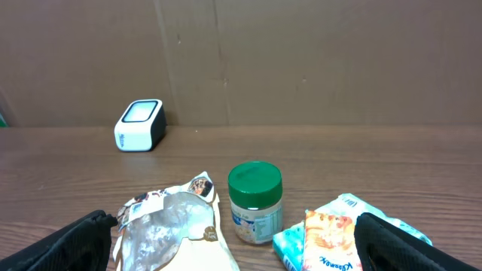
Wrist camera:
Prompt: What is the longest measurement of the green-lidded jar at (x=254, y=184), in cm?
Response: 10.1

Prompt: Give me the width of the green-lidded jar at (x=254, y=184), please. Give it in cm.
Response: 6.0

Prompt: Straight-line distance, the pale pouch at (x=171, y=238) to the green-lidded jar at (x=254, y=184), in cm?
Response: 12.0

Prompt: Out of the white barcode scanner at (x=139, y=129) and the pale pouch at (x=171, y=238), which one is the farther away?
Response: white barcode scanner

